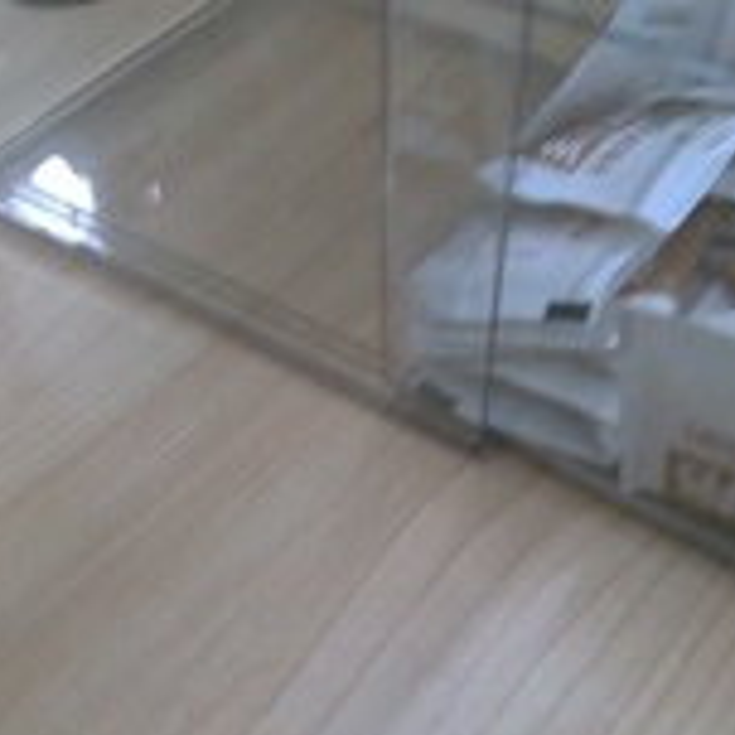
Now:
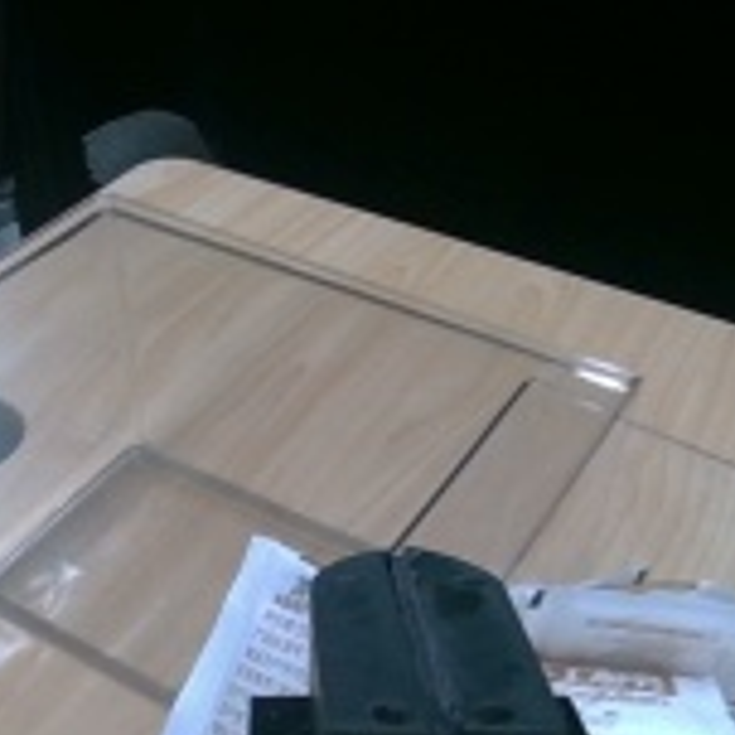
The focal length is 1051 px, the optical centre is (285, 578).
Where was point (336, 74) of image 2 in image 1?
out of view
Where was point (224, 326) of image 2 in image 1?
out of view
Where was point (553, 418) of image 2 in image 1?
out of view
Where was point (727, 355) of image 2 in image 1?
out of view
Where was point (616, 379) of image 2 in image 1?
out of view
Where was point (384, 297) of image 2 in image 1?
out of view
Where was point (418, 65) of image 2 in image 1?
out of view
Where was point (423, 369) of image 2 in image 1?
out of view
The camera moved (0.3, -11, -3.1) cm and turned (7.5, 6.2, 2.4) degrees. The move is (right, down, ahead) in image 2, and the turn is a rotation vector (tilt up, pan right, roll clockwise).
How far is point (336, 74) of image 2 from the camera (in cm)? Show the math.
Match in image 1: out of view, so can't triangulate
Estimated depth ≈ 102.7 cm
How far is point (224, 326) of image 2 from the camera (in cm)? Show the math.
Match in image 1: out of view, so can't triangulate
Estimated depth ≈ 35.5 cm
